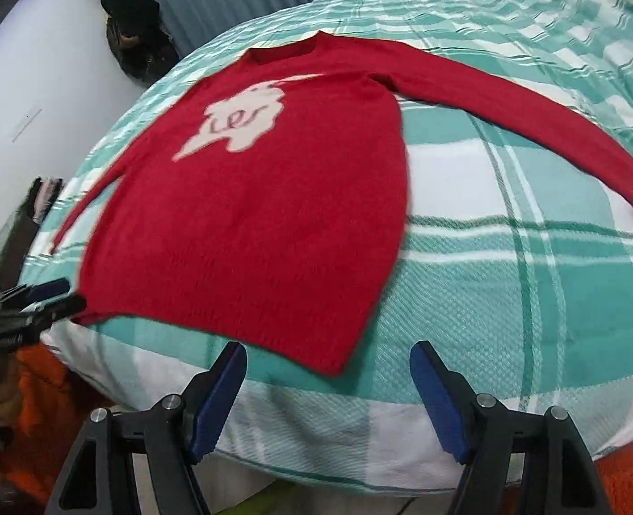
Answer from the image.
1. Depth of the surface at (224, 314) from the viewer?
The surface at (224, 314) appears at a camera distance of 146 mm.
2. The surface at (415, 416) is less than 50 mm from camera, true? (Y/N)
N
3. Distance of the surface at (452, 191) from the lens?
The surface at (452, 191) sits 148 mm from the camera.
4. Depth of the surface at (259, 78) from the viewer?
The camera sees the surface at (259, 78) at a depth of 346 mm.
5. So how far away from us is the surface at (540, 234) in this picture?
The surface at (540, 234) has a depth from the camera of 116 mm.
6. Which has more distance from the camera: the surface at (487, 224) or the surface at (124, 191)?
From the camera's viewpoint, the farther of the surface at (124, 191) and the surface at (487, 224) is the surface at (124, 191).
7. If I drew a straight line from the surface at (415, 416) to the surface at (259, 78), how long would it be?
distance from the surface at (415, 416) to the surface at (259, 78) is roughly 439 mm
